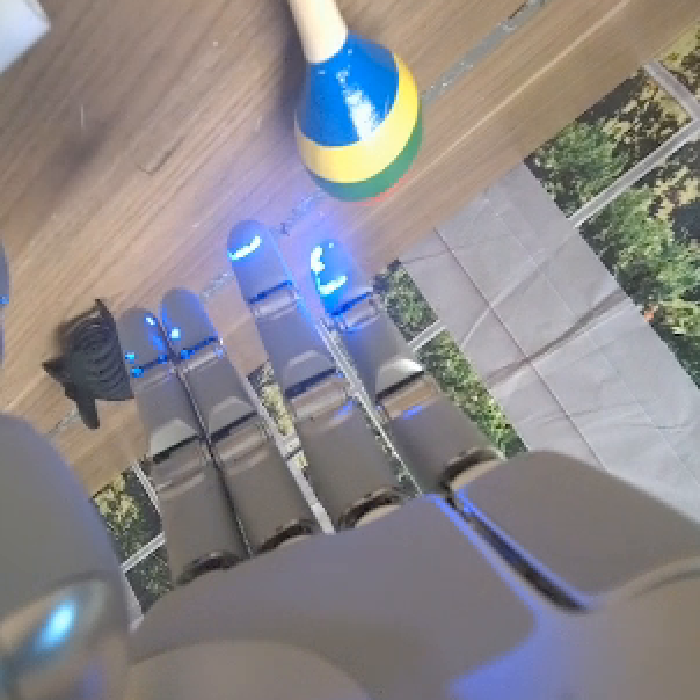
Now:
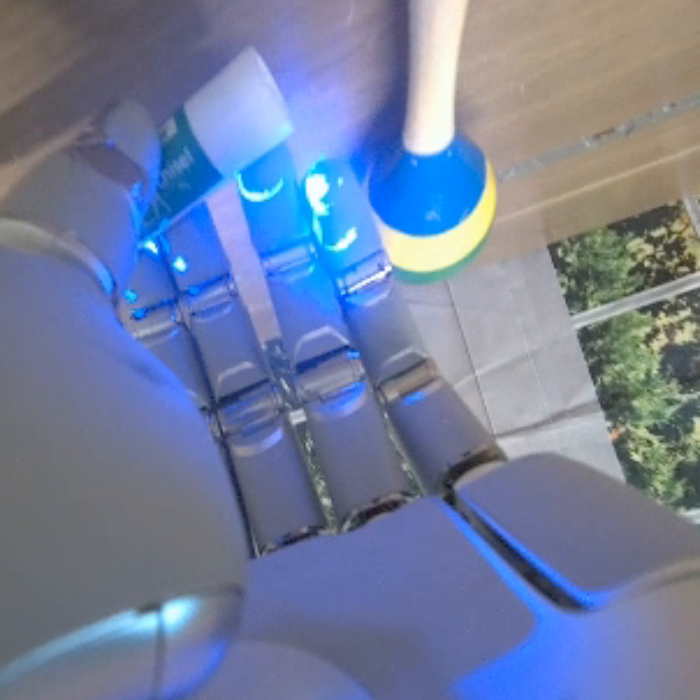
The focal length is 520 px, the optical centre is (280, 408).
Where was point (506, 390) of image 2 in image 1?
[525, 312]
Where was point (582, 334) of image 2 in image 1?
[585, 230]
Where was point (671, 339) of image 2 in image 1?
[676, 202]
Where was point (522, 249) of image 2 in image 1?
[499, 171]
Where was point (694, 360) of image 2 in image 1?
out of view
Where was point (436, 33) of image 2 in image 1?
out of view
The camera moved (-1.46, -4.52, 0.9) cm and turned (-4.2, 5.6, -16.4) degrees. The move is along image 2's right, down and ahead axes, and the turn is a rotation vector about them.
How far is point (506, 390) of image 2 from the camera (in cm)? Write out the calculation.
Match in image 1: (525, 312)
Lens distortion: small, but non-square pixels can throw off triangulation
Estimated depth ≈ 53.6 cm
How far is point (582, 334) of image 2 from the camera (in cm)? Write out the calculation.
Match in image 1: (585, 230)
Lens distortion: small, but non-square pixels can throw off triangulation
Estimated depth ≈ 51.3 cm
